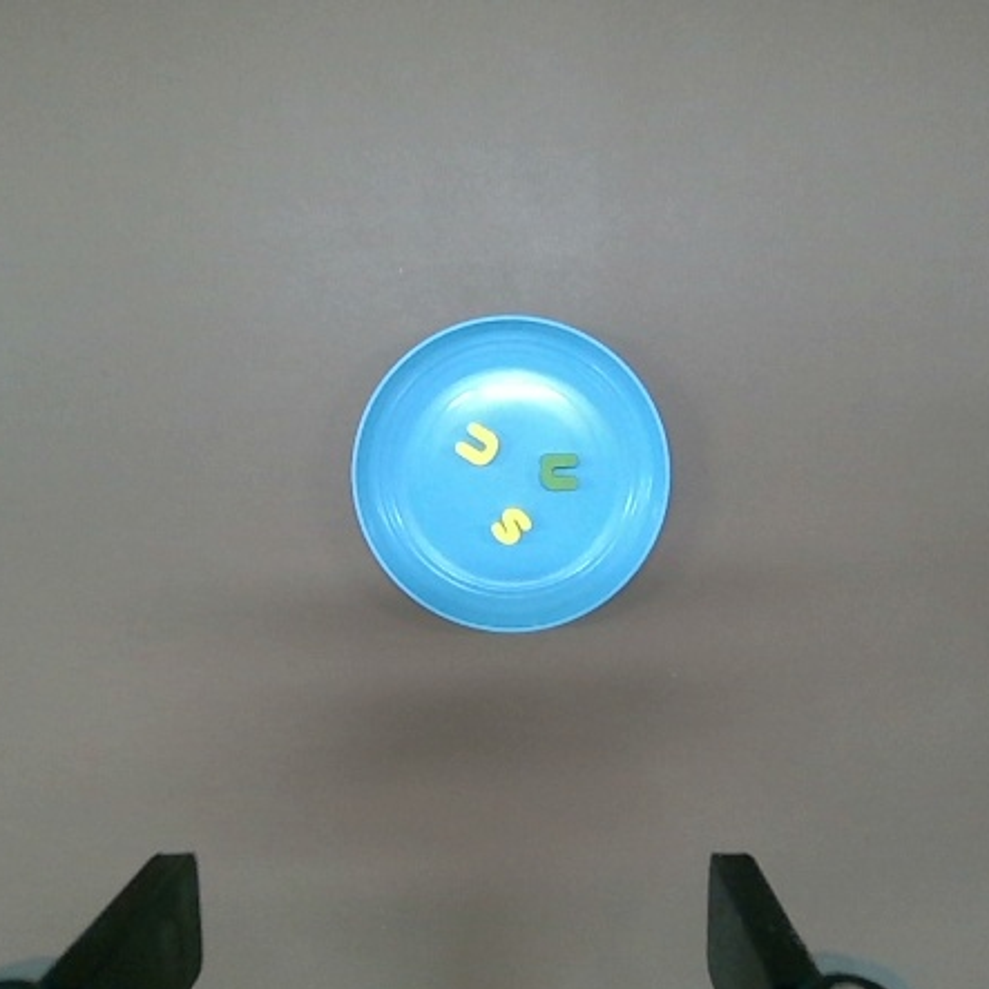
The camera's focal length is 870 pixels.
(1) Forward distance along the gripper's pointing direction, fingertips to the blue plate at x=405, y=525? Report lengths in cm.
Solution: 39.8 cm
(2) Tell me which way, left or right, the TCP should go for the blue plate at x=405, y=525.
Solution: left
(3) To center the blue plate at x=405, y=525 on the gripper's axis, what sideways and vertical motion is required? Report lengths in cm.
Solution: left: 5.9 cm and up: 4.0 cm
